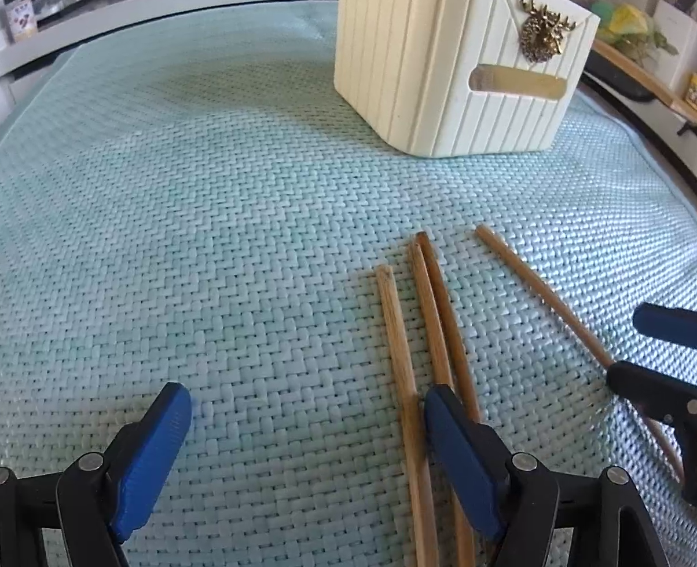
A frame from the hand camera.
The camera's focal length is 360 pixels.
| camera proximity the pale green woven mat located at <135, 234> vs the spot at <291, 384> | The spot at <291, 384> |
| camera-to-single chopstick located at <540, 293> distance | 0.155 m |
| range to the spot at <265, 97> | 0.240 m |
| the cream ribbed utensil holder located at <448, 61> distance from lens | 0.154 m |
| the spot at <234, 542> distance to camera | 0.086 m |
| depth of the spot at <341, 148> | 0.207 m |
| the spot at <186, 468> distance from lens | 0.098 m |
| distance from the cream ribbed utensil holder located at <448, 61> to the pale green woven mat located at <135, 234> | 0.181 m |
